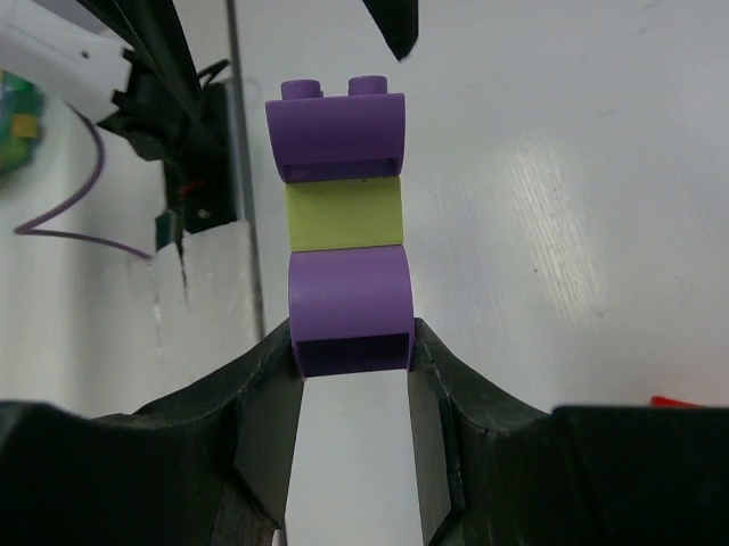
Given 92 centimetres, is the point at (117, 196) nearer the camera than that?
yep
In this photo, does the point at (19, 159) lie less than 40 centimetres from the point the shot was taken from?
nope
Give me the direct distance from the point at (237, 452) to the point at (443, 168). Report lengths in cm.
41.4
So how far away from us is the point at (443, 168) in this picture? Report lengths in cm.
45.4
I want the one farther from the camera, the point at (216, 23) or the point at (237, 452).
point at (216, 23)
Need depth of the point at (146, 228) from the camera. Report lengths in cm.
58.6
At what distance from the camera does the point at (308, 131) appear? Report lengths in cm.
10.6
